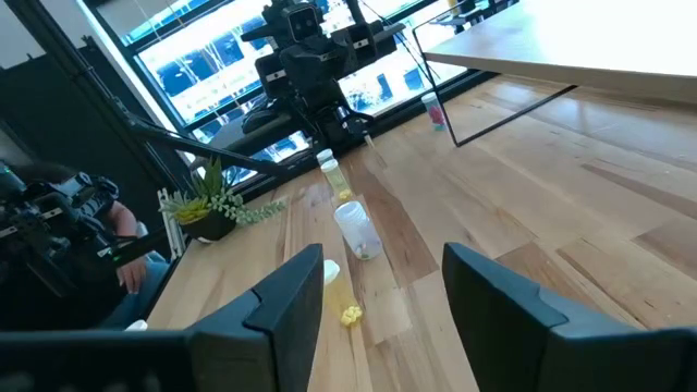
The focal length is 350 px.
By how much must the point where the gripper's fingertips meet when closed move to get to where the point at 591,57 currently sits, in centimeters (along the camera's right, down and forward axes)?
(12.9, -10.1, 9.8)

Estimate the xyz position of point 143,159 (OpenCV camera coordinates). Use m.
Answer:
(-0.414, -0.072, 0.682)

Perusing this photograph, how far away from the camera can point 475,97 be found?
663mm

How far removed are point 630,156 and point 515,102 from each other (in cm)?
24.8

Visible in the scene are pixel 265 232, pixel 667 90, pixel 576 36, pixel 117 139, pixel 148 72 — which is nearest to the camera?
pixel 667 90

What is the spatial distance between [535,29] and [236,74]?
2723 mm

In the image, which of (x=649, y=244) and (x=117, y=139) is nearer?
(x=649, y=244)

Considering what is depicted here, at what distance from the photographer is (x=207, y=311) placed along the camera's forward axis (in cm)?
44.7

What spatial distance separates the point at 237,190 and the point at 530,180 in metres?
0.591

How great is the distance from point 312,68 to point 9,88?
165.2cm

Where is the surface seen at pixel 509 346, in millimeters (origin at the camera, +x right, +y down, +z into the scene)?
(31, 30, 70)

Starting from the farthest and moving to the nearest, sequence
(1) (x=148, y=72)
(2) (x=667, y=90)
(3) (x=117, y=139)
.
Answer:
(1) (x=148, y=72) > (3) (x=117, y=139) > (2) (x=667, y=90)

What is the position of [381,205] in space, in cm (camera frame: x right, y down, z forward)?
(3.5, 1.2, 48.0)

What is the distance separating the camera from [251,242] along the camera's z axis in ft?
1.862

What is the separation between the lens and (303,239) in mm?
499

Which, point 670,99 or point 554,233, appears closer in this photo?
point 670,99

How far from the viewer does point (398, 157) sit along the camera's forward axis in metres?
0.592

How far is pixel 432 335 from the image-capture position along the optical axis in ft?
0.883

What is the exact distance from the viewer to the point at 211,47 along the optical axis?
8.524ft

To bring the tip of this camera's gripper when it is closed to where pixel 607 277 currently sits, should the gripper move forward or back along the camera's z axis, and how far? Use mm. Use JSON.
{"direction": "forward", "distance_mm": 137}

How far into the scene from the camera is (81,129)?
1.541 m

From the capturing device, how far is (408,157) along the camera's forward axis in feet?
1.881

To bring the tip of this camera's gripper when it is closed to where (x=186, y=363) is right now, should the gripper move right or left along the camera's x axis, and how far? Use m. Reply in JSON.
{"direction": "left", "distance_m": 0.028}

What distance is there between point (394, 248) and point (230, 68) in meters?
2.694

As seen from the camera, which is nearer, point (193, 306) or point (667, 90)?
point (667, 90)

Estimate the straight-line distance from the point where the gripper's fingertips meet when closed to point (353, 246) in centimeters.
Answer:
28.3

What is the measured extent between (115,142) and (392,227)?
0.587 meters
